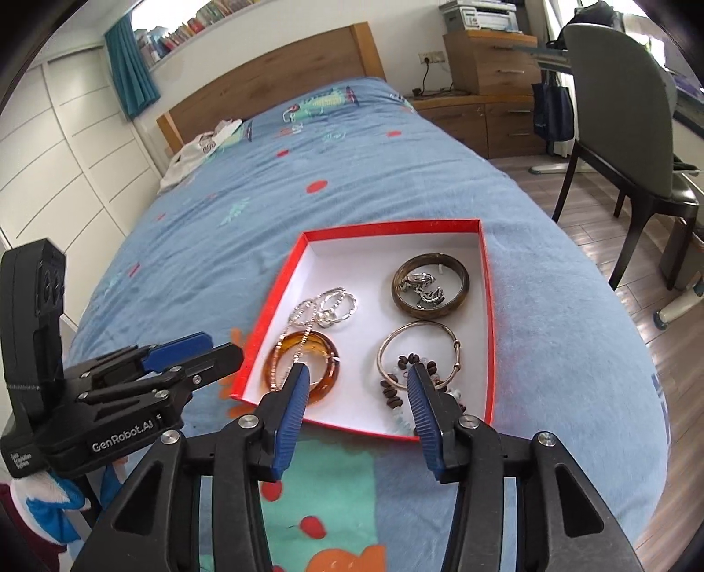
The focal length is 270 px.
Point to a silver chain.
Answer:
[330, 308]

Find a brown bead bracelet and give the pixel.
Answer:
(391, 391)

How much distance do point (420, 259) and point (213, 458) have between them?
0.248 metres

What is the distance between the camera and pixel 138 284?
0.476 metres

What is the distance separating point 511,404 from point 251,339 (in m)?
0.225

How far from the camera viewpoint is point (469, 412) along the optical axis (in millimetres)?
168

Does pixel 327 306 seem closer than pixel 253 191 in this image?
Yes

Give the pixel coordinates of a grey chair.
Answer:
(624, 123)

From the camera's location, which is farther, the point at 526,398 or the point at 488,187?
the point at 488,187

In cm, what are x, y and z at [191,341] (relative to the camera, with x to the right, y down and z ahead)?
(-12.3, 3.0, 17.1)

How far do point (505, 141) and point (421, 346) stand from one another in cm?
166.7

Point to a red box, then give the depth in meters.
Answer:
(396, 229), 0.278 meters

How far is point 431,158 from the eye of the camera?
45.1 centimetres

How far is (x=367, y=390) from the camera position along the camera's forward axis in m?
0.211

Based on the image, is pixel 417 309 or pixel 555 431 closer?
pixel 555 431

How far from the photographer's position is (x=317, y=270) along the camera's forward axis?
318 millimetres

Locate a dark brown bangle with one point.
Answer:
[431, 308]

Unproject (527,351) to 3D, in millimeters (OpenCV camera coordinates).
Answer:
(135, 41, 184)

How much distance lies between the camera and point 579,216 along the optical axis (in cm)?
90.1

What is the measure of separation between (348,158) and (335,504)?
0.609 m

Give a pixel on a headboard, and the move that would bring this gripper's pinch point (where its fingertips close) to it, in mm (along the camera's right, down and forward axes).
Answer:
[273, 79], offset (-525, -1400, 1071)

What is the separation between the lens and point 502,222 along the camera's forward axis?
0.938 ft

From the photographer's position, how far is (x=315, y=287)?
0.303 metres
